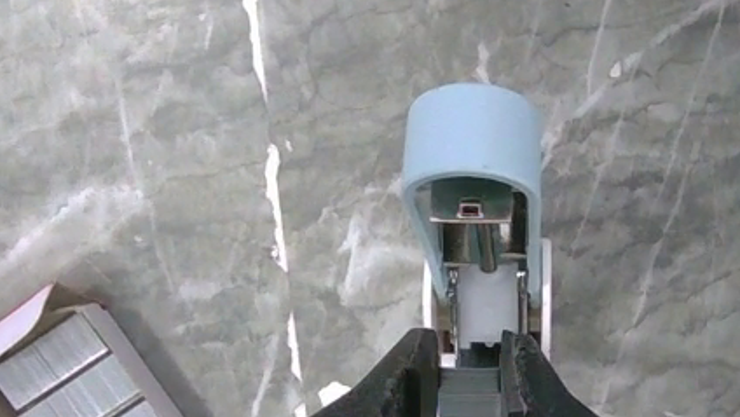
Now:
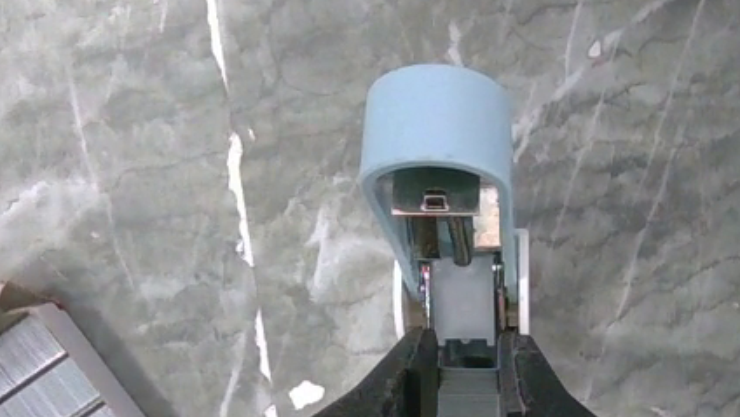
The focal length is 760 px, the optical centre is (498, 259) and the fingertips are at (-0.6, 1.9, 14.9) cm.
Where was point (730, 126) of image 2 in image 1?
out of view
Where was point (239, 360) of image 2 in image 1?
[272, 360]
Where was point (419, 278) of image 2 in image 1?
[448, 283]
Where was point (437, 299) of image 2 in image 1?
[462, 304]
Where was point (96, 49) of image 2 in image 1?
[145, 64]
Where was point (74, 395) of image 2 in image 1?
[114, 391]
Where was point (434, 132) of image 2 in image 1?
[472, 145]
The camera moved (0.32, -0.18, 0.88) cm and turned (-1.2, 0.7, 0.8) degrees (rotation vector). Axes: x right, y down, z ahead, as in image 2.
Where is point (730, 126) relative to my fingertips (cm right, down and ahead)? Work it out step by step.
In image 1: out of view, so can't triangulate
Depth by eye ≈ 16.8 cm
Right of the camera = (x − centre x) × depth / focal length = (730 − 498) × 16.8 / 760 = 5.1 cm
Down from the camera = (y − centre y) × depth / focal length = (126 − 259) × 16.8 / 760 = -2.9 cm
Offset = (right, down, depth) − fingertips = (5.1, -2.9, 16.8) − (-0.6, 1.9, 14.9) = (5.7, -4.8, 1.9) cm
If I closed now, would that point be between the fingertips? no
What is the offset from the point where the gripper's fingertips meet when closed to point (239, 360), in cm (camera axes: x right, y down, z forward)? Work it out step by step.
In image 1: (272, 360)
Lens distortion: small
Corrected for the turn = (272, 360) rotated by (1.2, -0.7, -0.8) degrees = (264, 347)
Disparity in x = 264 − 239 = 25 px
Pixels from centre = 264 − 498 = -234 px
Depth = (focal length × move right − pixels from centre × move ahead) / disparity = (760 × 0.32 − (-234) × 0.88) / 25 = (243.2 − (-205.92)) / 25 = 449.12 / 25 = 18.0 cm
Right of the camera = (x − centre x) × depth / focal length = (239 − 498) × 18.0 / 760 = -6.1 cm
Down from the camera = (y − centre y) × depth / focal length = (360 − 259) × 18.0 / 760 = 2.4 cm
Offset = (right, down, depth) − fingertips = (-6.1, 2.4, 18.0) − (-0.6, 1.9, 14.9) = (-5.5, 0.5, 3.1) cm
If I closed now, would that point be between the fingertips? no
